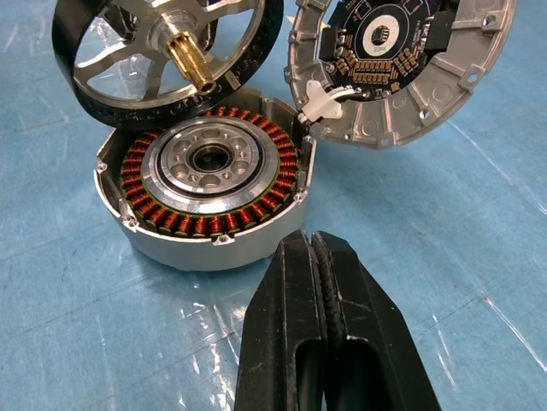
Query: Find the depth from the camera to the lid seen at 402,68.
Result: 126mm
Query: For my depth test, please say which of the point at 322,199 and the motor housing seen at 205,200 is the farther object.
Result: the point at 322,199
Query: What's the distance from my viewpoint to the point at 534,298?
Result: 150mm
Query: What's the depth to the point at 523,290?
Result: 152mm
